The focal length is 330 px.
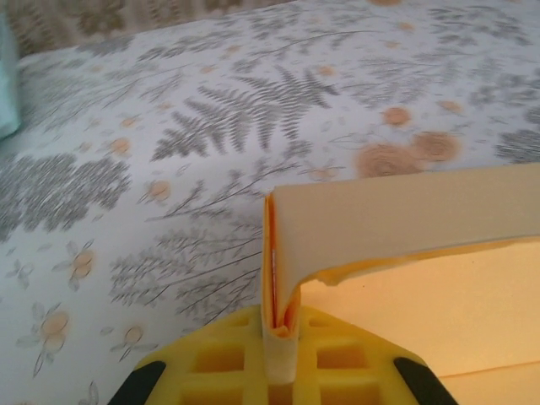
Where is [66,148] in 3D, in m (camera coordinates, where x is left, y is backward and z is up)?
(0.156, -0.245, 0.041)

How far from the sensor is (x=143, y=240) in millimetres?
194

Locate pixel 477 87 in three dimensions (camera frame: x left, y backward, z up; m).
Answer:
(-0.170, -0.270, 0.096)

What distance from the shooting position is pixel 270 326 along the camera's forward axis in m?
0.065

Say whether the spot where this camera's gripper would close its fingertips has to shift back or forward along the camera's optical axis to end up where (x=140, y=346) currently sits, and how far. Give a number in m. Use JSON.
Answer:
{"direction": "forward", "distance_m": 0.065}

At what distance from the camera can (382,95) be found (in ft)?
0.881

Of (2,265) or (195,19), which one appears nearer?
(2,265)

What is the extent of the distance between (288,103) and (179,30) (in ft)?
0.574

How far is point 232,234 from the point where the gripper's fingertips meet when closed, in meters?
0.105

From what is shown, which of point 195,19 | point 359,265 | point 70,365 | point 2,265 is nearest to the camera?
point 359,265

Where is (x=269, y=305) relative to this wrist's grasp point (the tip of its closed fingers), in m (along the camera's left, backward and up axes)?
(0.003, 0.024, 0.012)

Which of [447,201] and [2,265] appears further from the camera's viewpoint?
[2,265]

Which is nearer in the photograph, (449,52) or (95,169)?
(95,169)

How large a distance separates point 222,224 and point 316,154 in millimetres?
84

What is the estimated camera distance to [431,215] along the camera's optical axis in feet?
0.237

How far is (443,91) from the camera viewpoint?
0.269 metres

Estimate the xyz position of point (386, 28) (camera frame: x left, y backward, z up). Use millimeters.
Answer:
(-117, -336, 180)

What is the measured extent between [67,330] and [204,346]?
0.134 metres

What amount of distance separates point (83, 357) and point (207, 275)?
69mm

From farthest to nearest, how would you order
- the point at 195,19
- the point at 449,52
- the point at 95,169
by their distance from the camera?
the point at 195,19 > the point at 449,52 > the point at 95,169

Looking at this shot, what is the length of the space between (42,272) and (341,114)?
22.6 centimetres

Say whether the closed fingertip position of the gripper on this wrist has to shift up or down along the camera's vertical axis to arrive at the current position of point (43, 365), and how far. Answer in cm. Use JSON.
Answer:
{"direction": "down", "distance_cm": 4.3}

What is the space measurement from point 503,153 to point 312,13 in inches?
9.86

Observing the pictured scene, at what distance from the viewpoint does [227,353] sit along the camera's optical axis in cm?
7.1

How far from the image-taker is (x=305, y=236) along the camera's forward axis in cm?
6.8

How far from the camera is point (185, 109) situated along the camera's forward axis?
0.268 metres

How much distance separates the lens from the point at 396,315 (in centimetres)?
10.3
